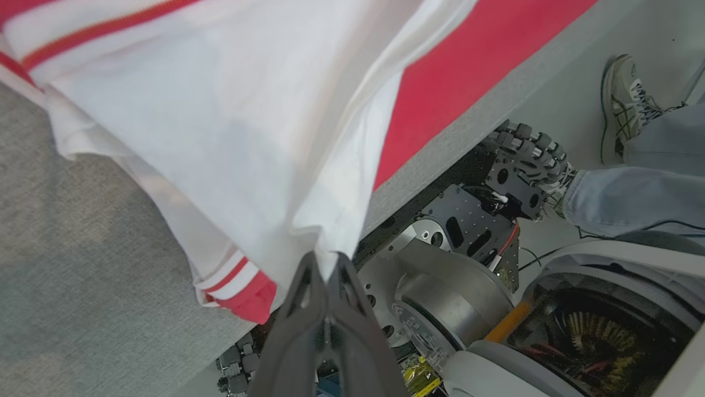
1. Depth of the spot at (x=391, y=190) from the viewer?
approximately 9.1 inches
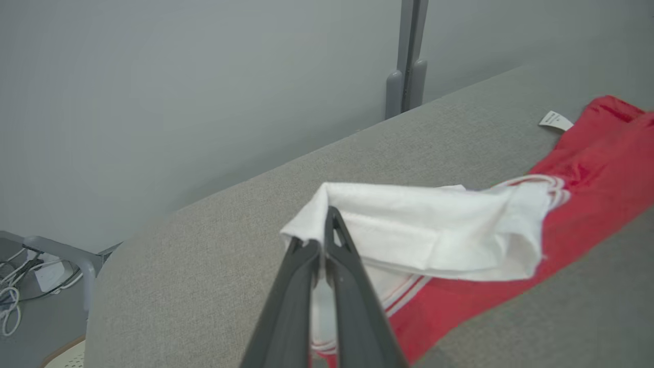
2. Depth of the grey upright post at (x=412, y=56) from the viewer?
approximately 22.4 inches
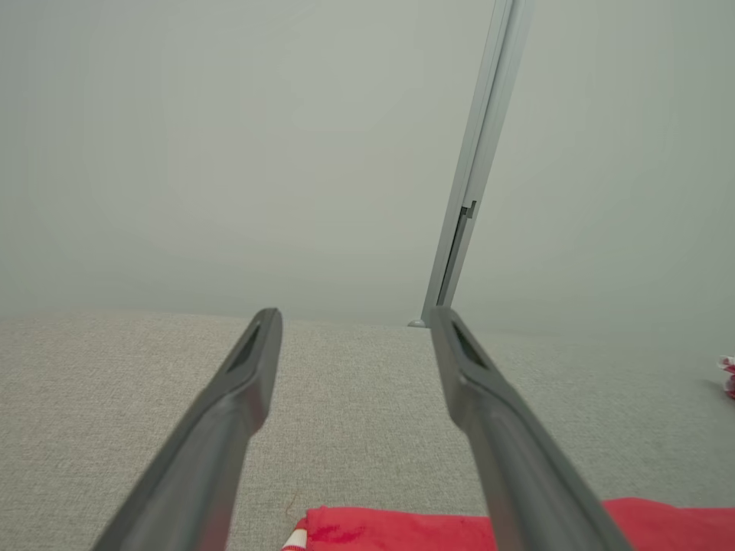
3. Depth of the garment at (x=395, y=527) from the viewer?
approximately 8.5 inches
